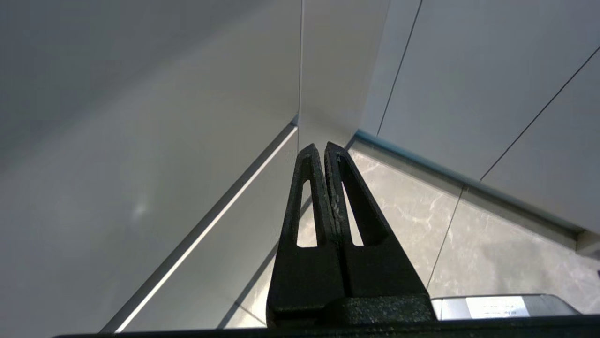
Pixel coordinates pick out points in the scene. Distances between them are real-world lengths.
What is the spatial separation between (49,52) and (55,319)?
0.228 m

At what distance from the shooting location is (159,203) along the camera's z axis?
0.309m

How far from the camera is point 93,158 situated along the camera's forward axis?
225 mm

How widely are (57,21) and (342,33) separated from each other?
416mm

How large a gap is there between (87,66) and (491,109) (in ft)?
2.571

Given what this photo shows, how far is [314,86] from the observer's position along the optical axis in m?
0.502

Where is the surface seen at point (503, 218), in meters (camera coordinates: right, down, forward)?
(0.624, 0.135, 0.920)

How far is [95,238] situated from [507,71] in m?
0.762

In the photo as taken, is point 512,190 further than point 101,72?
Yes

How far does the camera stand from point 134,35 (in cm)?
20.8

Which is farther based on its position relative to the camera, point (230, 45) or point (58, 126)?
point (230, 45)

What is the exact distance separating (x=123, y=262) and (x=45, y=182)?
0.430 ft

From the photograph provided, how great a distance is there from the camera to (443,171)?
1.007 m

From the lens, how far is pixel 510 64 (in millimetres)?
616

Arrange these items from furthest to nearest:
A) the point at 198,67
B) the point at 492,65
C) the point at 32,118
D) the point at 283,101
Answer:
the point at 492,65, the point at 283,101, the point at 198,67, the point at 32,118

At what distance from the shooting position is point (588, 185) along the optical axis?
710 mm

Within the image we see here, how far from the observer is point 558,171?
0.726 meters

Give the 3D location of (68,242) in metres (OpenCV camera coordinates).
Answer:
(-0.183, 0.053, 0.238)

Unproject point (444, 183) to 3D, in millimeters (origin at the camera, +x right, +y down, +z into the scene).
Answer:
(478, 28, 997)

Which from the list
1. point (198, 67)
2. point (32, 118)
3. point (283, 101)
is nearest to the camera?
point (32, 118)

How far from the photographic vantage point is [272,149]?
493 millimetres

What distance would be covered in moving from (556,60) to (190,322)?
827 mm

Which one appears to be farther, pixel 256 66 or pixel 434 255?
pixel 434 255
